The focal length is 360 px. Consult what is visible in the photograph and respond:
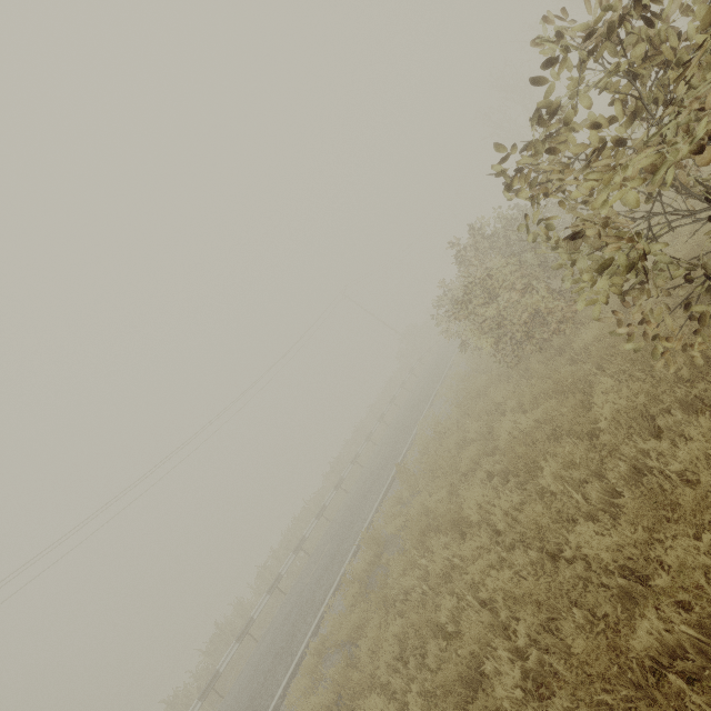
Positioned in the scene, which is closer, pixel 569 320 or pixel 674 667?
pixel 674 667

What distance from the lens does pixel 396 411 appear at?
1096 inches

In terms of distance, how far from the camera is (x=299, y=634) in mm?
10438

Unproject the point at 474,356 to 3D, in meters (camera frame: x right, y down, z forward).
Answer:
(4.53, 0.02, 13.48)

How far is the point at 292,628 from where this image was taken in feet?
37.2

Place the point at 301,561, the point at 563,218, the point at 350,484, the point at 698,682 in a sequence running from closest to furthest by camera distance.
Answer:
the point at 698,682 → the point at 563,218 → the point at 301,561 → the point at 350,484

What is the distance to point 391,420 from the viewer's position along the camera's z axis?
25.7 m

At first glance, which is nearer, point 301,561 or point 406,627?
point 406,627

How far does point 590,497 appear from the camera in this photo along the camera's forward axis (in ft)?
14.4

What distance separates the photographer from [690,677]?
105 inches

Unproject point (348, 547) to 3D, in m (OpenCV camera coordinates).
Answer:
(-0.25, 6.62, 12.29)

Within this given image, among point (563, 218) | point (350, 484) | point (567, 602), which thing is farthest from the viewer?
point (350, 484)

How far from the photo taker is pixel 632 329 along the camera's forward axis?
3998mm

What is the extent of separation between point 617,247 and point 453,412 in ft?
29.5

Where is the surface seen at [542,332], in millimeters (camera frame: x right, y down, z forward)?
(4418, -538, 8391)

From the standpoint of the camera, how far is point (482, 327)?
9.21 m

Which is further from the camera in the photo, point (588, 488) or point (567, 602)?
point (588, 488)

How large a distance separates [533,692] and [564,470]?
2.46 m
